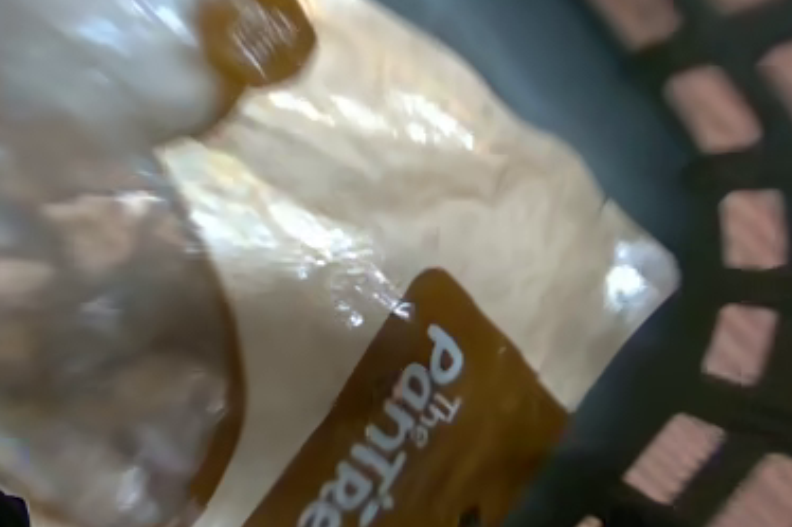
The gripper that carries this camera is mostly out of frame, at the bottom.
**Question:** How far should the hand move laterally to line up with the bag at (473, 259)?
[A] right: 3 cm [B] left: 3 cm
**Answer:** A

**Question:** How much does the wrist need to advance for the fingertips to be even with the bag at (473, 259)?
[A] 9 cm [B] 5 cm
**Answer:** B

